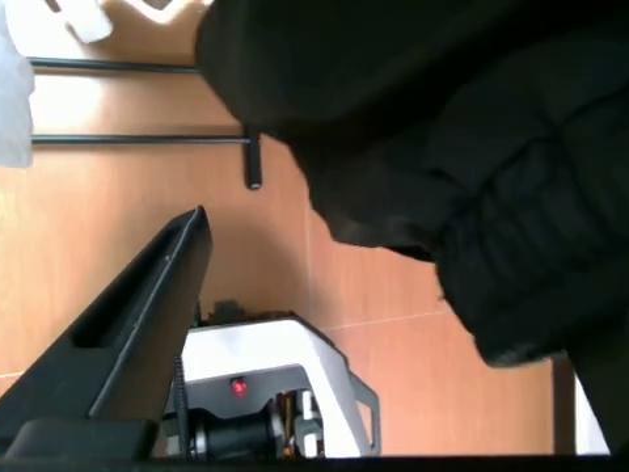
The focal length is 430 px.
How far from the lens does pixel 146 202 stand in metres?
1.04

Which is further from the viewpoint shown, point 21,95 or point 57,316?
point 57,316

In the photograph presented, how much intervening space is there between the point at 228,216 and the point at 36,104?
1.583 ft

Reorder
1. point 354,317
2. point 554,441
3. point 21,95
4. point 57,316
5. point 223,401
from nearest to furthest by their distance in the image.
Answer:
point 21,95 < point 223,401 < point 57,316 < point 354,317 < point 554,441

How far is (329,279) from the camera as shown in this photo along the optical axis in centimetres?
117.4

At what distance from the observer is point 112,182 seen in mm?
1015

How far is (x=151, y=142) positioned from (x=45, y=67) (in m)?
0.27

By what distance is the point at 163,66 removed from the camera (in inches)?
40.44

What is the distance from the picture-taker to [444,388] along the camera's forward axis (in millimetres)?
1292

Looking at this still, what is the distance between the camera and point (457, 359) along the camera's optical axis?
1.30m

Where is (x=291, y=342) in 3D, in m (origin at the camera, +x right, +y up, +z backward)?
(-0.045, -0.219, -0.877)

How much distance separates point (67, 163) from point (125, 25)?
34.9cm

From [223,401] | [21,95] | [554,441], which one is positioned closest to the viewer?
[21,95]

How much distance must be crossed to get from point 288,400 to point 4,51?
84.6cm

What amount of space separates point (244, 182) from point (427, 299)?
63.6cm

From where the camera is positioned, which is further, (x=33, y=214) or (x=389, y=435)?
(x=389, y=435)

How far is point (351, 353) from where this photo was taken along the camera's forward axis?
120.0 centimetres

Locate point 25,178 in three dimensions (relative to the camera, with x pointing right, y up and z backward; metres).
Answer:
(-0.635, 0.126, -0.966)

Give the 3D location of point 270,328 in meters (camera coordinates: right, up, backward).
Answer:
(-0.086, -0.185, -0.862)

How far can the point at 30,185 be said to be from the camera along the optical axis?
0.97 m

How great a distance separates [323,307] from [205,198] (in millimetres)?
423

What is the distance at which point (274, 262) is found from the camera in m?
1.13
